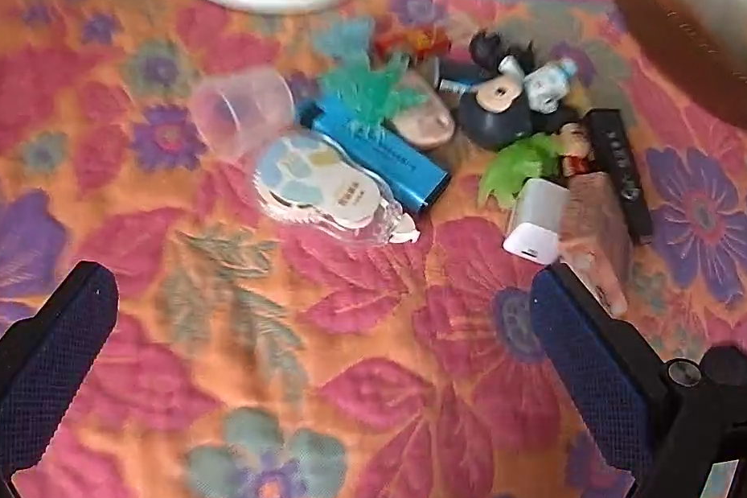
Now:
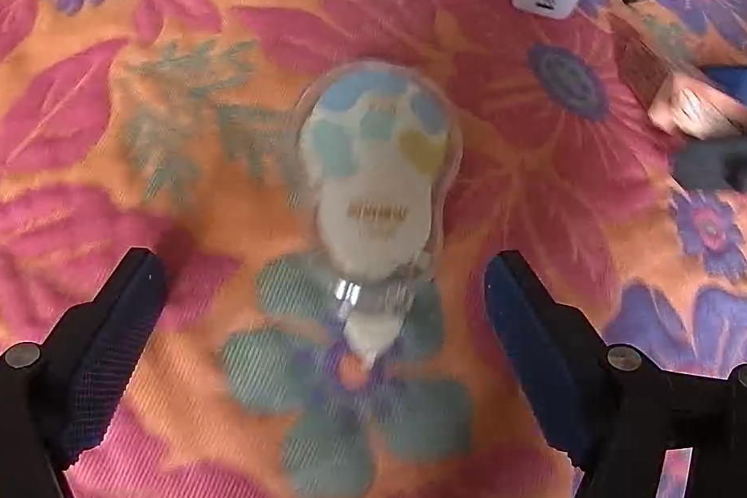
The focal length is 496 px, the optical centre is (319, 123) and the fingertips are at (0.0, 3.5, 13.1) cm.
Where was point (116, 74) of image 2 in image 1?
[170, 239]
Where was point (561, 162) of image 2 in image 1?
[481, 394]
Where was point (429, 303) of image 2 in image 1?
[337, 467]
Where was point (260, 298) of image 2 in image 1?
[225, 429]
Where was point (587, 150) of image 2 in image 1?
[510, 387]
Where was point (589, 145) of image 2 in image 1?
[515, 383]
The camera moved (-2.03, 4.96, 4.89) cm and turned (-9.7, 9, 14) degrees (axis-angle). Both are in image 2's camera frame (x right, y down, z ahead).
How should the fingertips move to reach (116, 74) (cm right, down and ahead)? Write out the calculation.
Same point in image 1: (170, 239)
Lens distortion: too large to triangulate
Depth by eye ≈ 15.0 cm
Right of the camera ≈ -6.6 cm
Down from the camera ≈ -1.6 cm
Offset = (right, down, depth) - fingertips = (-6.6, -1.6, 15.0) - (0.0, 3.5, 13.1) = (-6.6, -5.1, 1.9) cm
Between the fingers? no
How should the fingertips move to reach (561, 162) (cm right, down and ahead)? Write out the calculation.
Same point in image 1: (481, 394)
Lens distortion: too large to triangulate
Depth by eye ≈ 14.6 cm
Right of the camera ≈ 7.8 cm
Down from the camera ≈ 1.3 cm
Offset = (right, down, depth) - fingertips = (7.8, 1.3, 14.6) - (0.0, 3.5, 13.1) = (7.8, -2.2, 1.5) cm
Between the fingers? no
